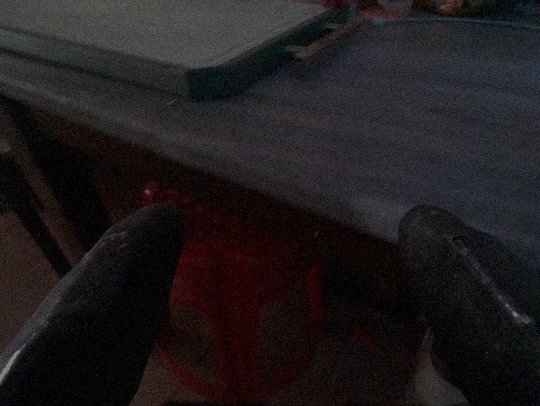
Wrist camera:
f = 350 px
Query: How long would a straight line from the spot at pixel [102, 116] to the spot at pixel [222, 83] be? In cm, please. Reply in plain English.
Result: Just about 9 centimeters.
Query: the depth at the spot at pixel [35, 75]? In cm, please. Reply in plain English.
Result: That's 28 centimeters.
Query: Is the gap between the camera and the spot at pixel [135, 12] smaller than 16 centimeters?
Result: No
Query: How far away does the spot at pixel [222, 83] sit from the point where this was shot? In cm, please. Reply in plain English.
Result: Estimated at 24 centimeters.
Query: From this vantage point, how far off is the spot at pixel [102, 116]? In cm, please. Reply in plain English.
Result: 23 centimeters.
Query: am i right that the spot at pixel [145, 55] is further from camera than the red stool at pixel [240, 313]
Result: No
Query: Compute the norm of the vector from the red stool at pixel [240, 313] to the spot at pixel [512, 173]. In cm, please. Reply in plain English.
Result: I get 42 centimeters.
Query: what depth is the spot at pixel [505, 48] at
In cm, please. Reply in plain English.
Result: Roughly 33 centimeters from the viewpoint.
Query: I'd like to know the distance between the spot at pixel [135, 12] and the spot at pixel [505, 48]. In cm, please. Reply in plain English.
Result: That's roughly 38 centimeters.
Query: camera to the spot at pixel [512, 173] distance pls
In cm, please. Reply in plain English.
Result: 17 centimeters from the camera.
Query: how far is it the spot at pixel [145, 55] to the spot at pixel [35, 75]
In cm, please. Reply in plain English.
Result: Close to 11 centimeters.
